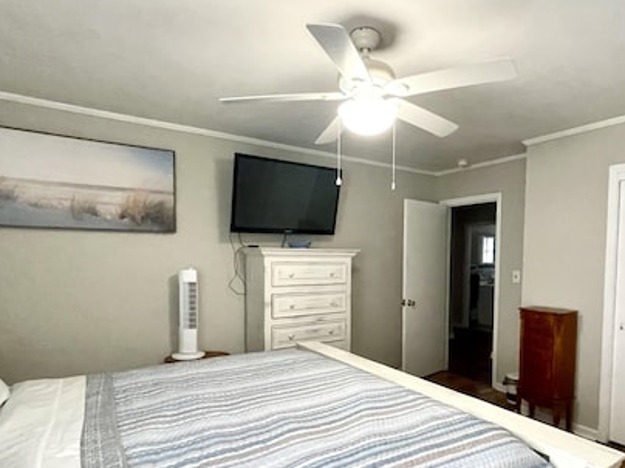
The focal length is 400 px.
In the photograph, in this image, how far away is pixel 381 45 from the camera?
6.34 feet

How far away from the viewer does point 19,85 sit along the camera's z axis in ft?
9.10

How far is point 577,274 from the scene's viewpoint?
2759mm

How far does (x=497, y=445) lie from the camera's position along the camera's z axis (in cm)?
110

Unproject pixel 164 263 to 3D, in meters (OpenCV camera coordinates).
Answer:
(-1.09, 0.25, 3.28)

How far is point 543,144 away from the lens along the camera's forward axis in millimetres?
3082

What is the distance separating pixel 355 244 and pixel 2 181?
265cm

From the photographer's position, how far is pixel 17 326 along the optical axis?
9.29 feet

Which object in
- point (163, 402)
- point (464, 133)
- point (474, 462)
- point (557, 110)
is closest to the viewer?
point (474, 462)

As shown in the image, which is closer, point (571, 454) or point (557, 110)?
point (571, 454)

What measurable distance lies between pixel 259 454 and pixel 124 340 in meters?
2.29

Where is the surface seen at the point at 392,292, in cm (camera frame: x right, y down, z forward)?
(89, 66, 426)

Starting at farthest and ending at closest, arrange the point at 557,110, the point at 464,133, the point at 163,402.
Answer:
1. the point at 464,133
2. the point at 557,110
3. the point at 163,402

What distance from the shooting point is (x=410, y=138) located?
11.0 ft

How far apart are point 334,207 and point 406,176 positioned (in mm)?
1095

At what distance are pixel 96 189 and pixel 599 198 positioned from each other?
3538 millimetres

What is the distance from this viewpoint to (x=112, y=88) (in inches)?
107

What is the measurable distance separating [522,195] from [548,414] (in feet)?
6.44

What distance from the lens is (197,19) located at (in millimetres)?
1897

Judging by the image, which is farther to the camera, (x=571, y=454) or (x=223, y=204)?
(x=223, y=204)

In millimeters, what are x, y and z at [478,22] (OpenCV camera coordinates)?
(705, -868, 1709)

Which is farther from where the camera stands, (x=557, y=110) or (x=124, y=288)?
(x=124, y=288)

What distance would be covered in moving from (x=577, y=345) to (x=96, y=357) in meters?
3.53
